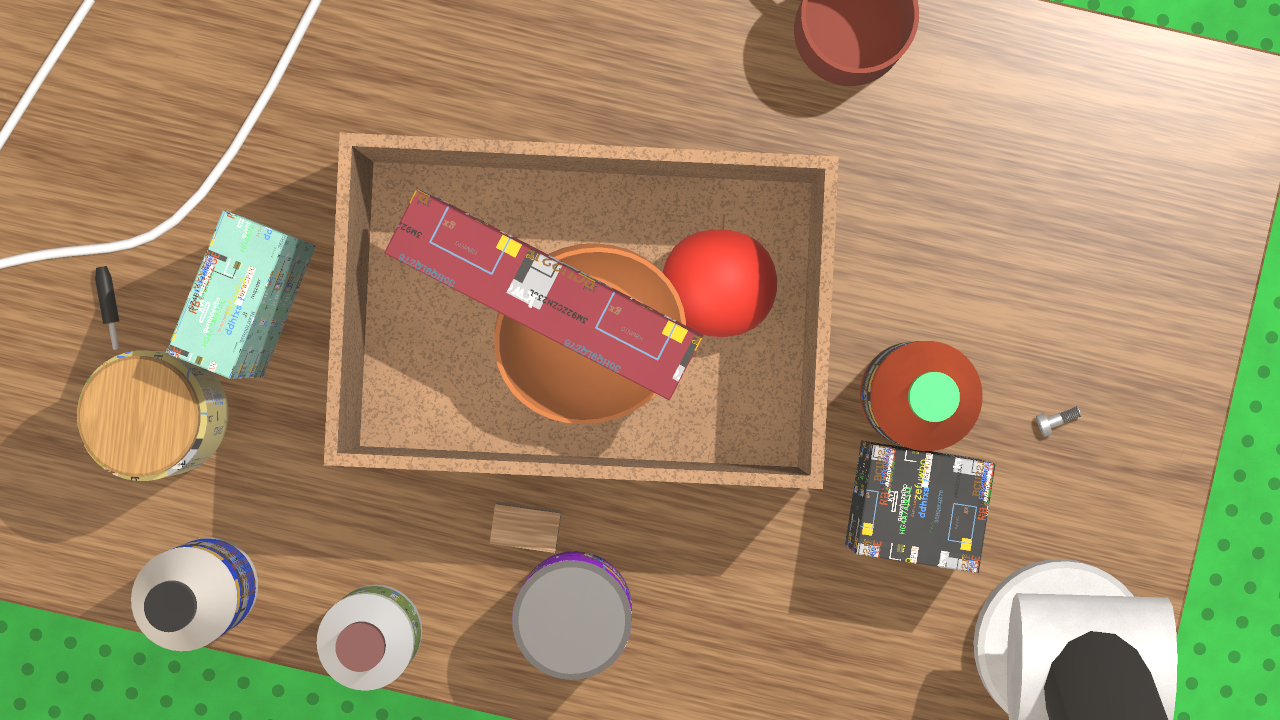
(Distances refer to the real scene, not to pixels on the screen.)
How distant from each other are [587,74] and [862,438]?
0.973 feet

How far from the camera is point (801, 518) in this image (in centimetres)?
222.1

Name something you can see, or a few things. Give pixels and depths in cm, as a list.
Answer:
- bolt (1056, 420): 221.0 cm
- can (573, 615): 211.1 cm

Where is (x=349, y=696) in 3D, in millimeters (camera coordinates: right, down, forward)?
(-259, 300, 3042)

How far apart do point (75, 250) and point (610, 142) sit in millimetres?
354

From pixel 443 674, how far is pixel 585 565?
16.3 centimetres

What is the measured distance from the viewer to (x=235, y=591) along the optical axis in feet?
6.887

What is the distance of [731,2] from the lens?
222.1cm

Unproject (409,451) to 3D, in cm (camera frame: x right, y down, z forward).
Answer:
(-14.5, 5.8, 215.3)

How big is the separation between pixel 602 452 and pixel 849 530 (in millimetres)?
168

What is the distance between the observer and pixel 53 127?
7.288 ft

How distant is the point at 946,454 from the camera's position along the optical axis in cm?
217.8

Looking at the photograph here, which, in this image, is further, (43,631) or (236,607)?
(43,631)

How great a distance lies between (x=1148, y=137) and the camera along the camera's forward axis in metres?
2.221

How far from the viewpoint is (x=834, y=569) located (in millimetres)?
2221

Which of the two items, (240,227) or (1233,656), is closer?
(240,227)

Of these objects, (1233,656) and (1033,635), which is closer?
(1033,635)

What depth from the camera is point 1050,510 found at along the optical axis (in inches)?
87.46
